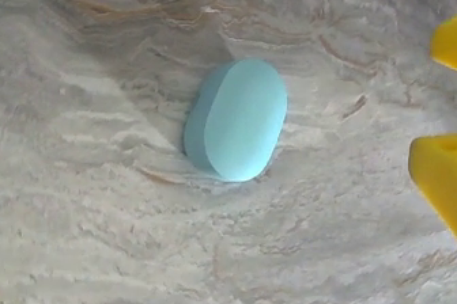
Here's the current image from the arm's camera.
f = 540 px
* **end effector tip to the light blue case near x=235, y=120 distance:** 6.1in
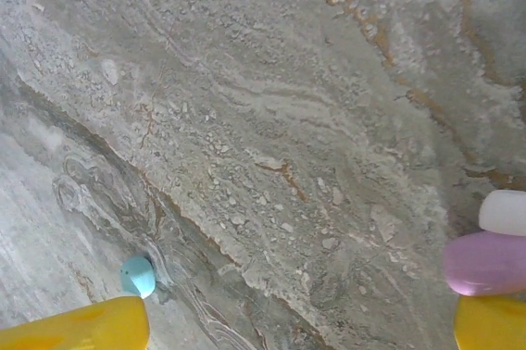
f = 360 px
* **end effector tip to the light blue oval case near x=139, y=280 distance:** 4.3in
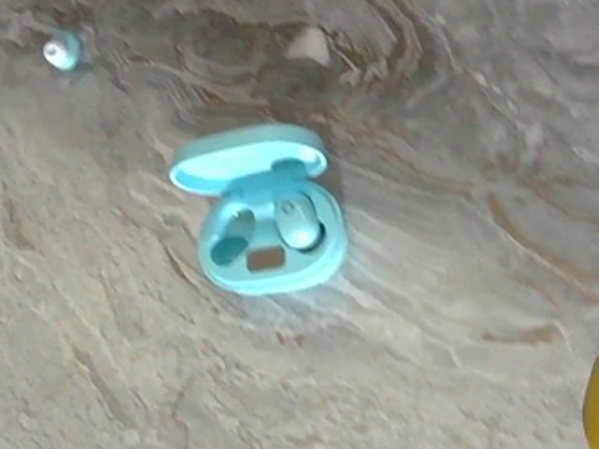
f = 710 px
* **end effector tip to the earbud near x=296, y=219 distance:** 6.5in
